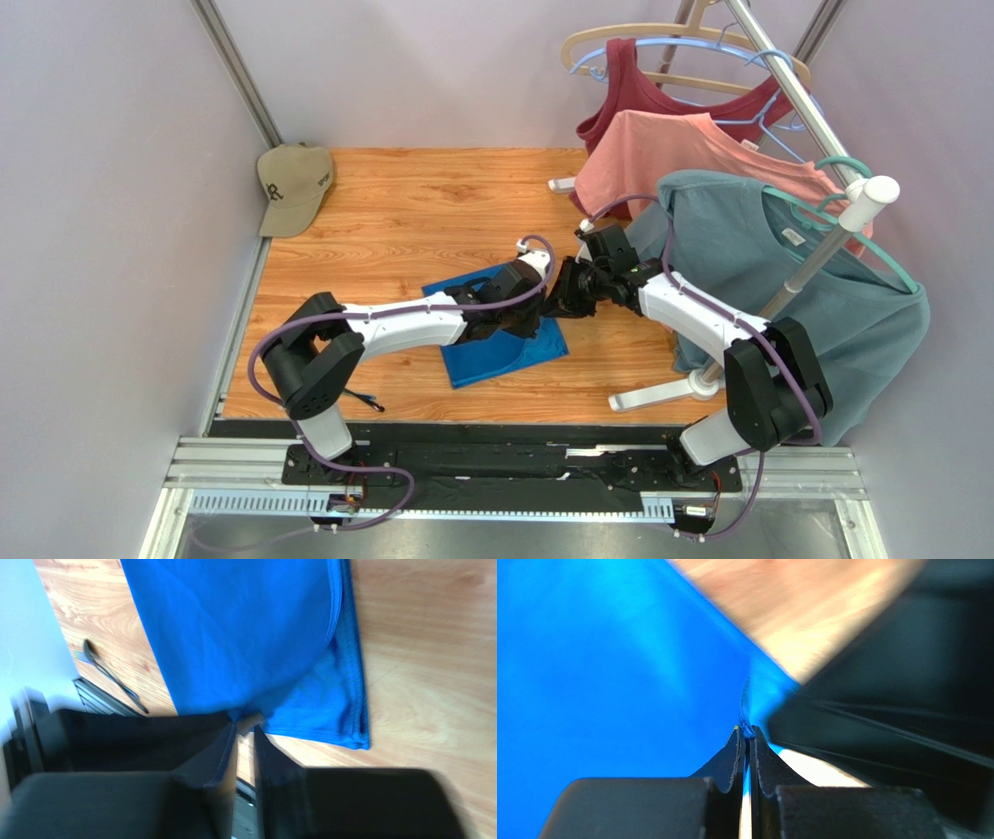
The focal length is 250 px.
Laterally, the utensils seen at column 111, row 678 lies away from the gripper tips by 0.266 meters left.
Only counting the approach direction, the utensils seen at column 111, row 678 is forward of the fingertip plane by 0.261 meters.
